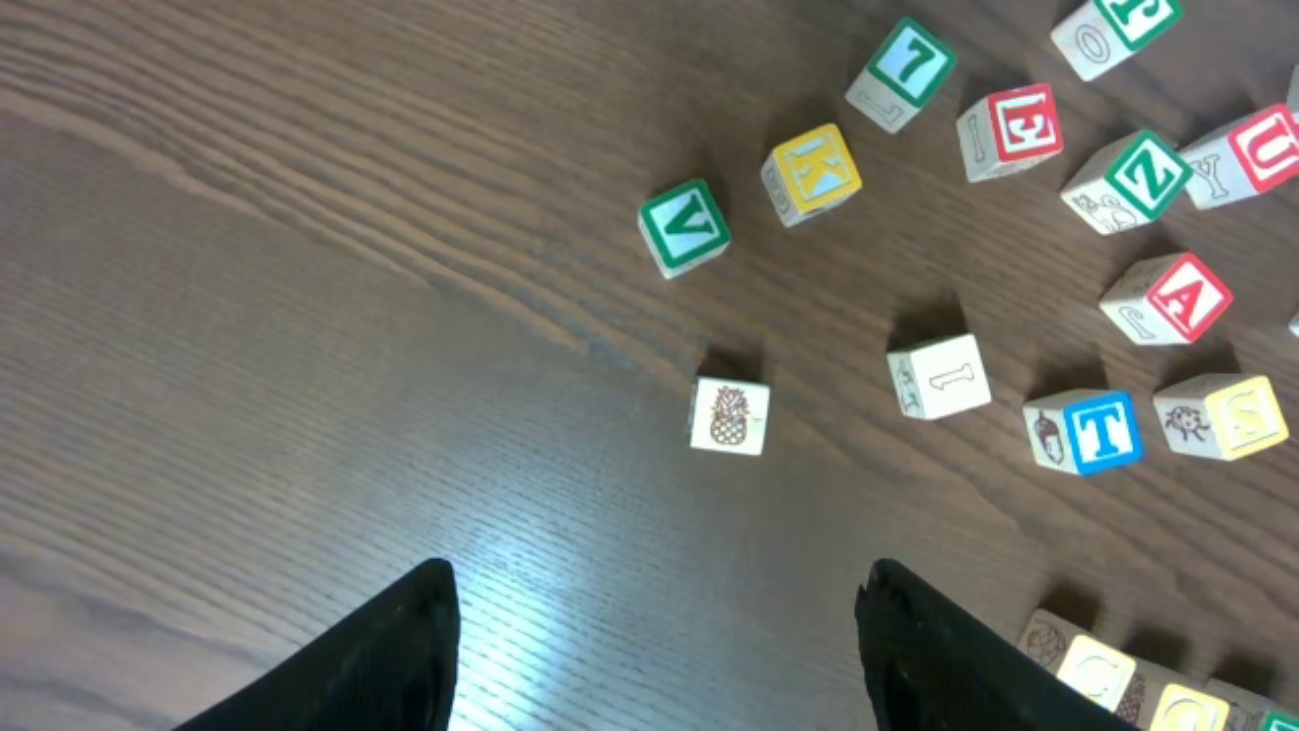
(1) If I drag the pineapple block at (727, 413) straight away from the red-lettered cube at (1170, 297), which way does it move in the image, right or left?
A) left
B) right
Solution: A
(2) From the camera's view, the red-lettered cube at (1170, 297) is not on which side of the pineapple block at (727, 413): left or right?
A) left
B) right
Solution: A
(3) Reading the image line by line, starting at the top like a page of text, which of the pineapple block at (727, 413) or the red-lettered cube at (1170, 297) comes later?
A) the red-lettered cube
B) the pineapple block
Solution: B
